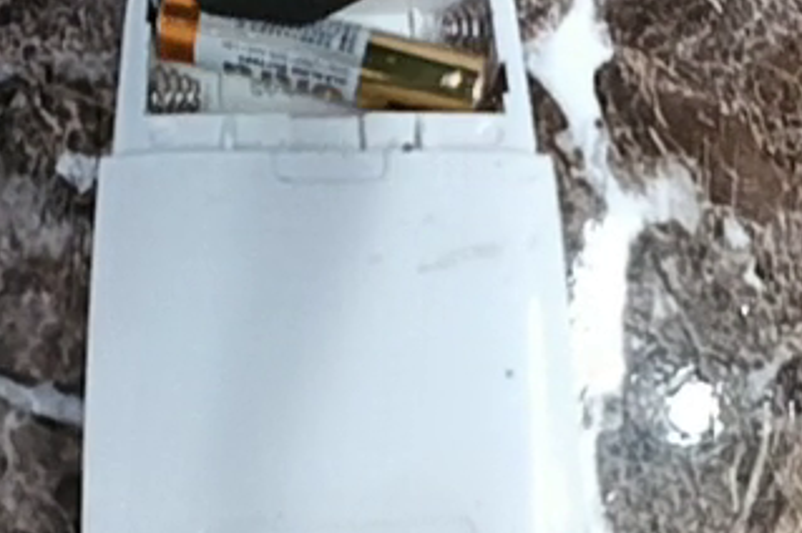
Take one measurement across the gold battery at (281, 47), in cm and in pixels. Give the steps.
True span ≈ 4.3 cm
Edges: (156, 18), (487, 96)
Apparent span = sqrt((487 - 156)^2 + (96 - 18)^2) = 340 px
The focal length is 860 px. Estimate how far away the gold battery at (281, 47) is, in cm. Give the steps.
Depth = focal length * true span / apparent span = 860 * 4.3 / 340 = 10.9 cm
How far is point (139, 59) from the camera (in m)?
0.11
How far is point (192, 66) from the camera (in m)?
0.11
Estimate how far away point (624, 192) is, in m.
0.12
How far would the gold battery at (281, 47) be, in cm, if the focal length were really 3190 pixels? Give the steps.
Depth = focal length * true span / apparent span = 3190 * 4.3 / 340 = 40.3 cm
